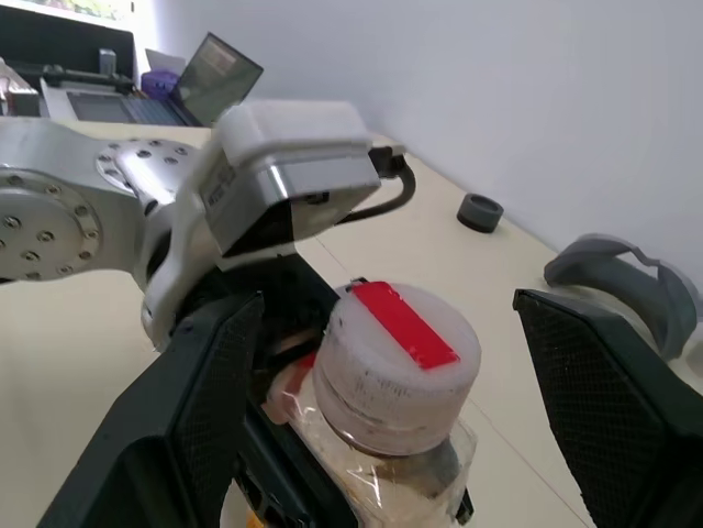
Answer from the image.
Going straight from the surface at x=645, y=464 to the surface at x=371, y=154 covers 0.104 m.
Going straight from the surface at x=466, y=347 to the surface at x=116, y=157 covers 0.170 m.
Going straight from the surface at x=69, y=108 to the surface at x=572, y=373 covers 1.084 m.
